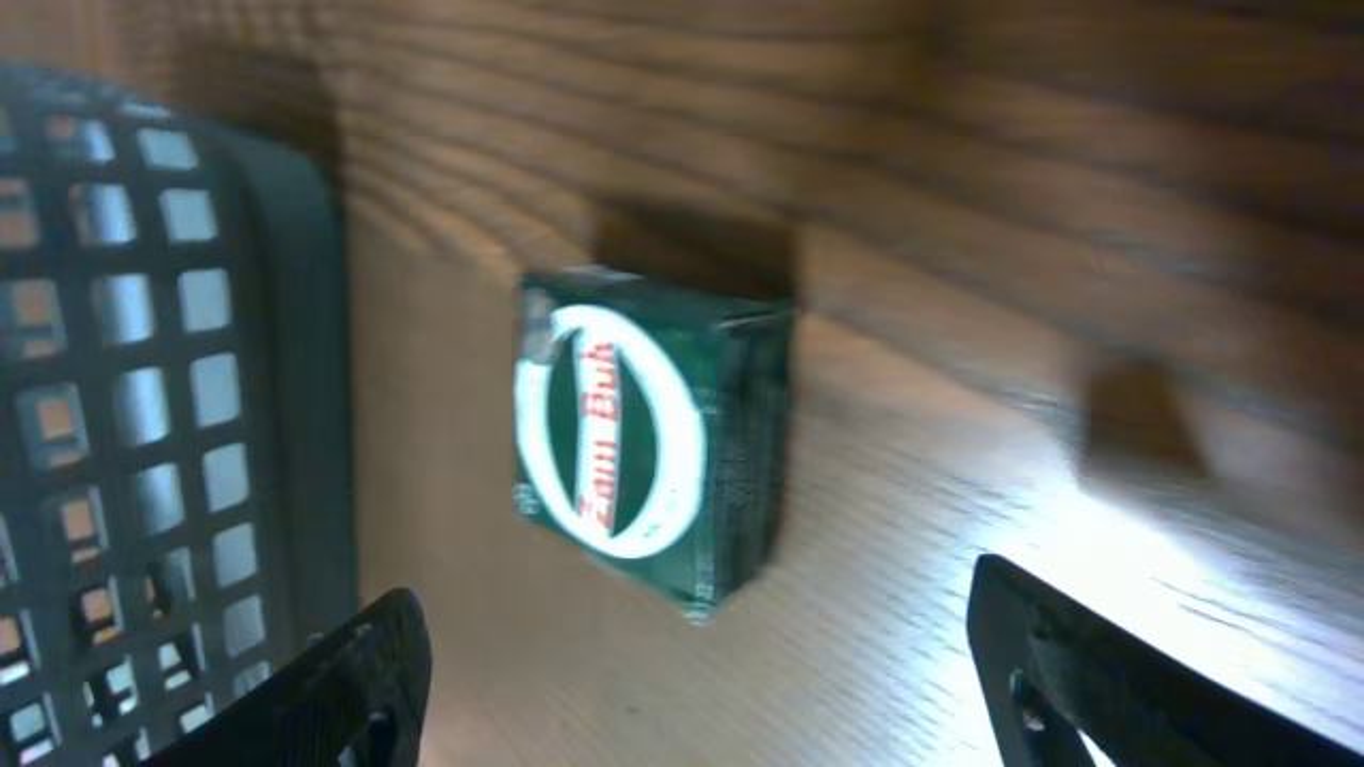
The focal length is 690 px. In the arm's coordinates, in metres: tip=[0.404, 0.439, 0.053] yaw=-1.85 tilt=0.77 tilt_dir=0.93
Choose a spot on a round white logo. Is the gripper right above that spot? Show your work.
Round white logo: at (612, 339)
Where the gripper would land: (873, 519)
Offset right in the picture ≈ -0.046 m
Offset up in the picture ≈ 0.035 m
Picture right, in the arm's axes = (cos(yaw), sin(yaw)) = (cos(-1.85), sin(-1.85)) = (-0.276, -0.961)
Picture up, in the arm's axes = (-sin(yaw), cos(yaw)) = (0.961, -0.276)
Move = offset right × picture right + offset up × picture up = -0.046 × (-0.276, -0.961) + 0.035 × (0.961, -0.276) = (0.046, 0.035) m
Target = tip + move = (0.404, 0.439) + (0.046, 0.035) = (0.450, 0.474) m
Distance to move = √(0.046² + 0.035²) = 0.058 m
Lined up (within 0.02 m)? 0.058 ≥ 0.02, so no
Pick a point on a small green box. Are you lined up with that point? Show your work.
Small green box: at (651, 365)
Where the gripper would land: (873, 519)
Offset right in the picture ≈ -0.036 m
Offset up in the picture ≈ 0.030 m
Picture right, in the arm's axes = (cos(yaw), sin(yaw)) = (cos(-1.85), sin(-1.85)) = (-0.276, -0.961)
Picture up, in the arm's axes = (-sin(yaw), cos(yaw)) = (0.961, -0.276)
Move = offset right × picture right + offset up × picture up = -0.036 × (-0.276, -0.961) + 0.030 × (0.961, -0.276) = (0.039, 0.026) m
Target = tip + move = (0.404, 0.439) + (0.039, 0.026) = (0.443, 0.465) m
Distance to move = √(0.039² + 0.026²) = 0.047 m
Lined up (within 0.02 m)? 0.047 ≥ 0.02, so no
